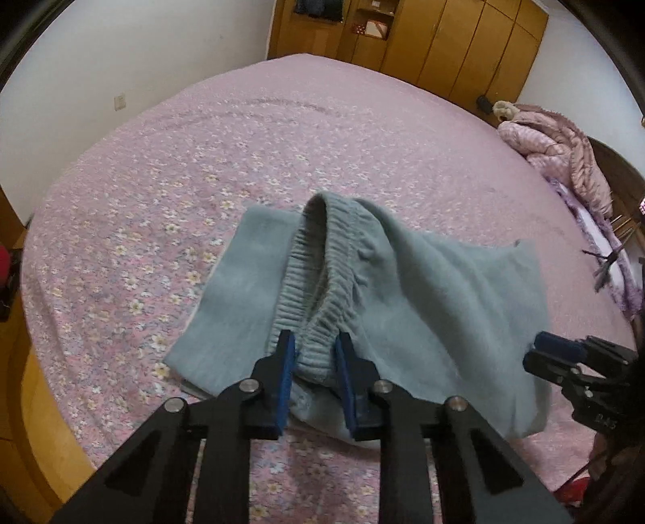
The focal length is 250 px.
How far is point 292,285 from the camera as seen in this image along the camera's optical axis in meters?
0.15

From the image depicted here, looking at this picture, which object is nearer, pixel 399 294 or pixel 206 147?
pixel 399 294

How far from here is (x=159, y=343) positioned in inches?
5.46

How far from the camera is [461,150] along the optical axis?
1.512 ft

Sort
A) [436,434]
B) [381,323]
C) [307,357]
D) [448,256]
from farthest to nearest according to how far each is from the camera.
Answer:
[448,256] → [381,323] → [307,357] → [436,434]

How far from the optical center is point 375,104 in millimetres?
490

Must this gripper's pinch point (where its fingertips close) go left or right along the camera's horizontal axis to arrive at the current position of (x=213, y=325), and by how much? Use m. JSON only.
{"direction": "left", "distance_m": 0.065}

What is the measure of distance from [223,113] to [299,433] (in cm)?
43.2

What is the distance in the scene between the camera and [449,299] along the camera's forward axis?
15.5cm

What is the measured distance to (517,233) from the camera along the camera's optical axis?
310mm

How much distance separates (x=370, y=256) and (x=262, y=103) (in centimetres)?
39.1

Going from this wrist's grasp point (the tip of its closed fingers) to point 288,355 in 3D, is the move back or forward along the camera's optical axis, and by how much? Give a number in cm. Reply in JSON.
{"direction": "back", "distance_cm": 3.1}

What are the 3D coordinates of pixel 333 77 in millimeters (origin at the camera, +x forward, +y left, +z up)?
(611, -62, 628)

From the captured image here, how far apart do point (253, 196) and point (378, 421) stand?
0.690ft

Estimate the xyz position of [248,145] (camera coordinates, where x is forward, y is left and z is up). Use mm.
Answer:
(273, 82, 159)

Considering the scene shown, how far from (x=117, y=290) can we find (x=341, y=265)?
17.2 centimetres

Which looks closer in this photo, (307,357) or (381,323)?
(307,357)

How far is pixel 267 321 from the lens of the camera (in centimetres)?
16.0

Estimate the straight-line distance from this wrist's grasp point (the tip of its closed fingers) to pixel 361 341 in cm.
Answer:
2.8

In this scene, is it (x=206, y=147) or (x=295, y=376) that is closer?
(x=295, y=376)

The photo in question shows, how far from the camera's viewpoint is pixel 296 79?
0.52 meters

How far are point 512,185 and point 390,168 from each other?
1.456 ft

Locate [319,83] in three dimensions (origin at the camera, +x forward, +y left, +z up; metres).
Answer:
(0.516, -0.015, 0.503)

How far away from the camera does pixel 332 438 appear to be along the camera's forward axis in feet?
0.43

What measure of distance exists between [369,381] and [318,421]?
59mm

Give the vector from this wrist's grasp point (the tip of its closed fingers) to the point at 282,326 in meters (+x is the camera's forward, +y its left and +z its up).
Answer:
(0.012, 0.018, 0.004)

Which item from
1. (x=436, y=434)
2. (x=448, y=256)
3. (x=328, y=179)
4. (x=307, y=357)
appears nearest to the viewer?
(x=436, y=434)
